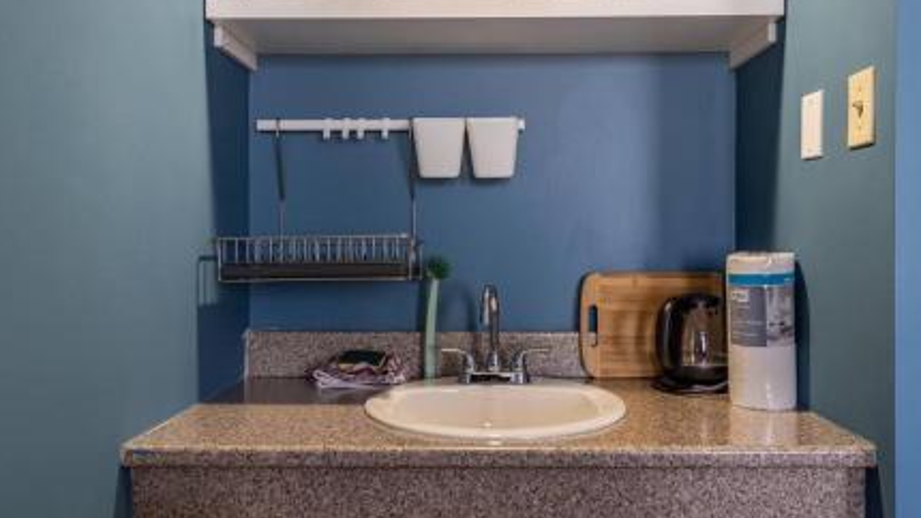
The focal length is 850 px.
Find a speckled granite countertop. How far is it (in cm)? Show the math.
Location: (373, 444)
Edges: (136, 437), (874, 450)
Size in pixels = sqrt((874 - 136)^2 + (450 - 437)^2) = 738 px
Real size ≈ 117.5 cm
Distance = focal length * real size / size in pixels = 850 * 117.5 / 738 = 135.3 cm
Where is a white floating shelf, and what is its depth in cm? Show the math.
Location: (489, 24)
Edges: (215, 24), (780, 16)
Size in pixels = sqrt((780 - 215)^2 + (24 - 16)^2) = 565 px
Real size ≈ 111.0 cm
Distance = focal length * real size / size in pixels = 850 * 111.0 / 565 = 167.0 cm
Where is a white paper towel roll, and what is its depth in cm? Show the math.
Location: (761, 330)
Edges: (759, 253), (763, 407)
Size in pixels = sqrt((763 - 759)^2 + (407 - 253)^2) = 154 px
Real size ≈ 27.3 cm
Distance = focal length * real size / size in pixels = 850 * 27.3 / 154 = 150.7 cm
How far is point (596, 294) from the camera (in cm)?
184.8
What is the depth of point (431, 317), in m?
1.81
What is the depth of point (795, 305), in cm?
154.3
